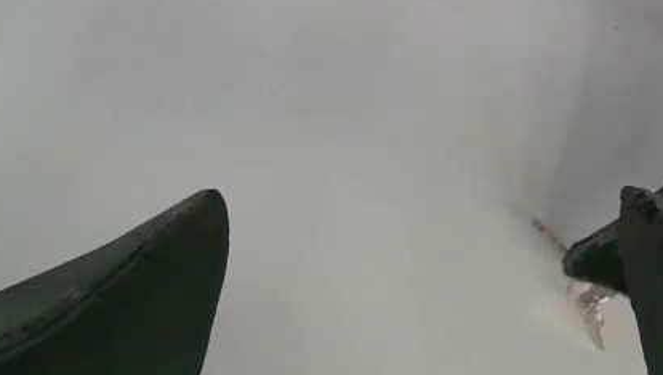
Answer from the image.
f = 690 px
The distance between the lens and point (449, 353) is 37 centimetres.
Comparing point (282, 36) and point (652, 234), the smaller distance from the camera belongs to point (652, 234).
Point (309, 106) appears at a camera distance of 39 centimetres.
Going straight from point (135, 204) to point (449, 353) covers 18 centimetres.
The real-world distance between point (476, 286) and point (5, 50) is approximately 28 centimetres.
From where the picture was taken, point (476, 286) is about 38 centimetres away.
Judging by eye, point (5, 50) is 38 centimetres from the camera.
